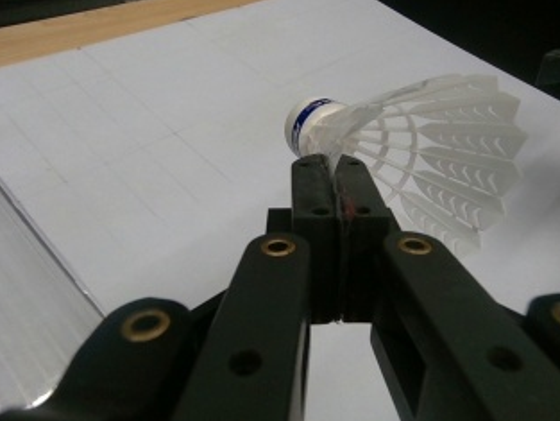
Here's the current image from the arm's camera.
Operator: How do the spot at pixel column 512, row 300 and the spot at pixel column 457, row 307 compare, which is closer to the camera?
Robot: The spot at pixel column 457, row 307.
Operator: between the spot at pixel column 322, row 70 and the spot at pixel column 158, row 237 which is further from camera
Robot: The spot at pixel column 322, row 70.
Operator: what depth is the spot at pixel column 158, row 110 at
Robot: 13.5 in.
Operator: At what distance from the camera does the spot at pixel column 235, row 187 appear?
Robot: 11.8 in.
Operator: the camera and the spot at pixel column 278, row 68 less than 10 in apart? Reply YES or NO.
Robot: NO.
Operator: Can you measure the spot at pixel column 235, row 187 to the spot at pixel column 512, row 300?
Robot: 8.6 in.
